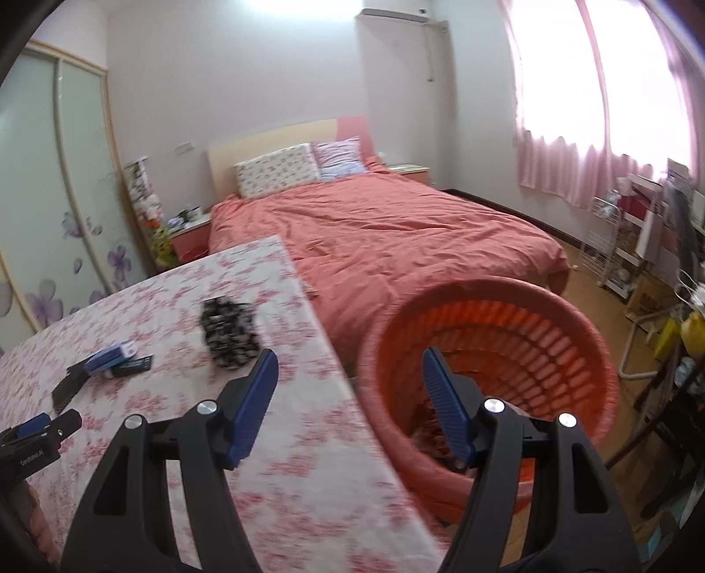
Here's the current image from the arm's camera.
### What's the distance to the spot at (436, 222) from the camera position?
114.3 cm

### What depth does the camera see the orange basket at (573, 335) at?
24.3 cm

### How far is the spot at (330, 166) from where the picture was taken?
216.2 cm

### Say the depth of the coral cover at (397, 234).
109.1 cm

